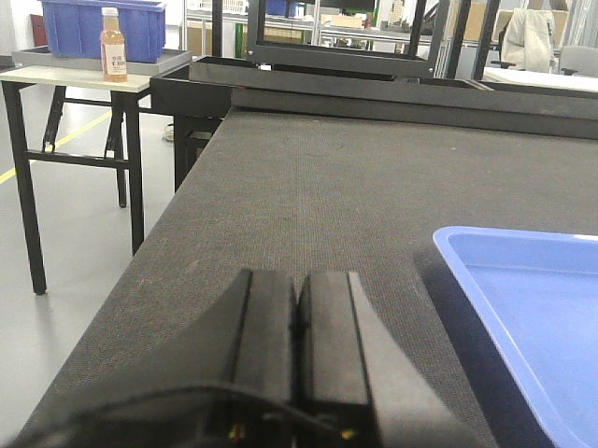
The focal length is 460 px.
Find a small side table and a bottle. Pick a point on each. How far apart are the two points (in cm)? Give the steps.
Small side table: at (76, 78), depth ≈ 120.6 cm
Bottle: at (113, 42), depth ≈ 119.1 cm
Offset across the image ≈ 13.6 cm
Depth offset = 120.6 - 119.1 = 1.5 cm
Straight-line distance = sqrt(offset across the image^2 + depth offset^2) = sqrt(13.6^2 + 1.5^2) = 13.7 cm
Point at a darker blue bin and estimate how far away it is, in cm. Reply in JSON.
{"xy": [75, 32], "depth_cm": 130.3}
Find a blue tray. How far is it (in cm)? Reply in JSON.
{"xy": [533, 318], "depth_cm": 36.1}
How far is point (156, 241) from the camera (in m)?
0.42
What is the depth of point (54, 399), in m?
0.26
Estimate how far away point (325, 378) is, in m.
0.07
